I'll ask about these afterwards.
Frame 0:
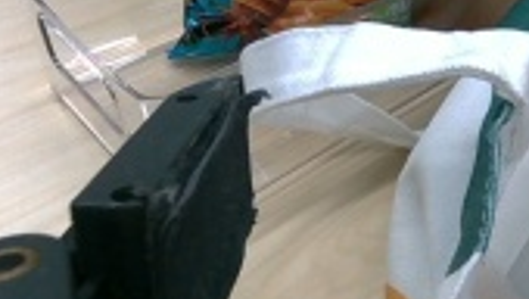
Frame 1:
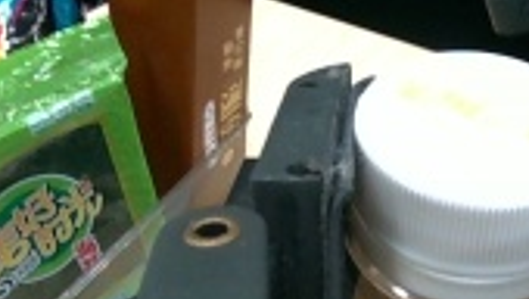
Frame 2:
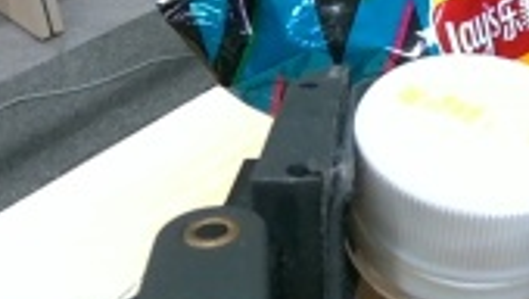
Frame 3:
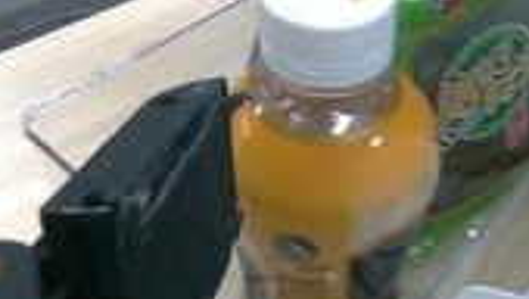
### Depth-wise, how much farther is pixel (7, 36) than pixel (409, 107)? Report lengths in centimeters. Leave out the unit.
137.4

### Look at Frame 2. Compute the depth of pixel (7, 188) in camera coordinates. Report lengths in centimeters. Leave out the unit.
134.7

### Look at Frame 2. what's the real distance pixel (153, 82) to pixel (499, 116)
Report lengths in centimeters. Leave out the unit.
150.3

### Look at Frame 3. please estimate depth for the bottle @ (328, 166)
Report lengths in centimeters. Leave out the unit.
15.6

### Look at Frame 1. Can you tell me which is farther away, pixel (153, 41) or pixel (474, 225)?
pixel (153, 41)

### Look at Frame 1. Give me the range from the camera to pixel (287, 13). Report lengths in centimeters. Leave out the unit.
63.2

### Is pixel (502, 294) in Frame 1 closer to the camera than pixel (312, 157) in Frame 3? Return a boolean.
true

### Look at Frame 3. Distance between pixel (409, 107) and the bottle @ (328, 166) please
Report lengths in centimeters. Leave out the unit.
2.6

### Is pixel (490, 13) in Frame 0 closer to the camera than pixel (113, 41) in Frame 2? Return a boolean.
true

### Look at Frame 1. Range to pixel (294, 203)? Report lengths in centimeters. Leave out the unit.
7.7

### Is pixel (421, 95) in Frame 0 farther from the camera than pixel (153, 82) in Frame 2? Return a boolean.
false

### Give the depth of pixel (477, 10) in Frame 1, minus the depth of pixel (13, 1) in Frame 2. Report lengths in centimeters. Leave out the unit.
-47.8

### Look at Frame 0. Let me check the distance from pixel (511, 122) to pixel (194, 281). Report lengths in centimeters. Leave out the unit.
10.3

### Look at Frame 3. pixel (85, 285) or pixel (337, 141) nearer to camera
pixel (85, 285)

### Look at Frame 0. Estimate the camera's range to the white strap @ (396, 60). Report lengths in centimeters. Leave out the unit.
17.2

